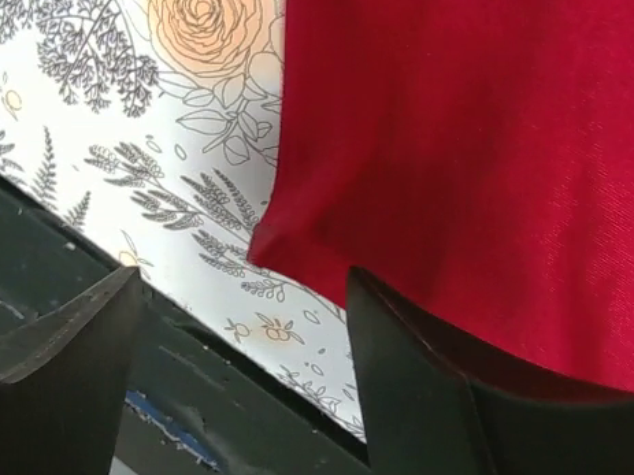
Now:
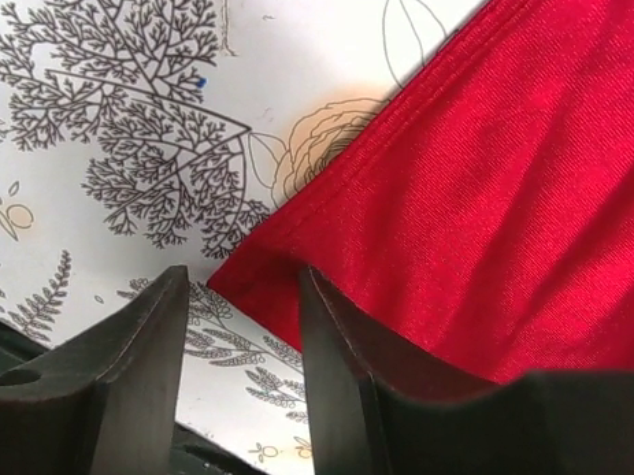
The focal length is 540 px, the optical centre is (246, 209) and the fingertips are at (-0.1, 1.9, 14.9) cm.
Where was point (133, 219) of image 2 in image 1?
[74, 90]
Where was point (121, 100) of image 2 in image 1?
out of view
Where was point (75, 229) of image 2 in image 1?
[45, 105]
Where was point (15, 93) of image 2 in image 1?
out of view
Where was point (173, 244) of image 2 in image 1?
[103, 108]
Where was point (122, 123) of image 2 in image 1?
[44, 7]
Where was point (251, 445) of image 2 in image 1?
[224, 321]
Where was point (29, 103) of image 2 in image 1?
out of view
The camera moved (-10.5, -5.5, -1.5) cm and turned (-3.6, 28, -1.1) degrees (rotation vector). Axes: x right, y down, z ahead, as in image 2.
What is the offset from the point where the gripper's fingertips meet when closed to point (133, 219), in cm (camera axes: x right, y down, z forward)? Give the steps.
In image 1: (74, 90)
Lens distortion: small
With the camera's turn undone = (74, 90) rotated by (3.6, -28, 1.1) degrees = (-311, -6)
Shift in x = -311 - 133 = -444 px
Pixels from centre = -311 - 246 = -557 px
Depth = (focal length · move right - pixels from centre · move ahead) / shift = (540 · (-10.5) - (-557) · (-1.5)) / (-444) = (-5670 - 835.5) / (-444) = -6505.5 / (-444) = 14.7 cm
Right of the camera = (x - centre x) · depth / focal length = (133 - 246) · 14.7 / 540 = -3.1 cm
Down from the camera = (y - centre y) · depth / focal length = (219 - 209) · 14.7 / 540 = 0.3 cm
From the fingertips = (right, down, depth) - fingertips = (-3.1, 0.3, 14.7) - (-0.1, 1.9, 14.9) = (-3.0, -1.6, -0.2) cm
If I closed now, would that point be between the fingertips? maybe
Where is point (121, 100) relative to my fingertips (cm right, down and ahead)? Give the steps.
In image 1: out of view, so can't triangulate
Depth by eye ≈ 12.9 cm
Right of the camera = (x - centre x) · depth / focal length = (121 - 246) · 12.9 / 540 = -3.0 cm
Down from the camera = (y - centre y) · depth / focal length = (100 - 209) · 12.9 / 540 = -2.6 cm
From the fingertips = (right, down, depth) - fingertips = (-3.0, -2.6, 12.9) - (-0.1, 1.9, 14.9) = (-2.9, -4.5, -2.0) cm
If I closed now, would that point be between the fingertips? no
